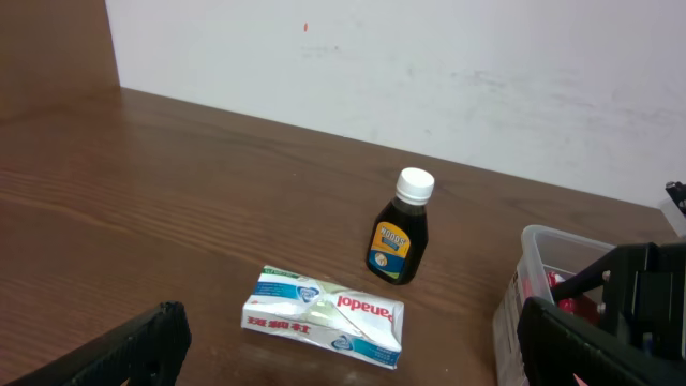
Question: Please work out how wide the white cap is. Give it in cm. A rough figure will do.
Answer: 3 cm

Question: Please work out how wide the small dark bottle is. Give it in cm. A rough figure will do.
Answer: 5 cm

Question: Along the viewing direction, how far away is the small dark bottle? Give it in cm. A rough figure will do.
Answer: 31 cm

